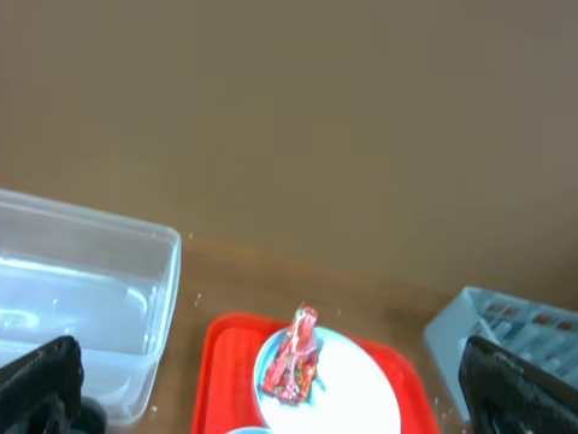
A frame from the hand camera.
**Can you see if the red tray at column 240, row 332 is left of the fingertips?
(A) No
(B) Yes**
(B) Yes

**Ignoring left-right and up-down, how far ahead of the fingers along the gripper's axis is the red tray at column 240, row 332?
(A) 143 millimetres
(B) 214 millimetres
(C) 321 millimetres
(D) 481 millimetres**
(C) 321 millimetres

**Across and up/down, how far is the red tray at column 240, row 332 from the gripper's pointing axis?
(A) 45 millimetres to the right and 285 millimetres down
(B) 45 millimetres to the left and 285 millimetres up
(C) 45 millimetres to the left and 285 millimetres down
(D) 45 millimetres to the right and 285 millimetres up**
(C) 45 millimetres to the left and 285 millimetres down

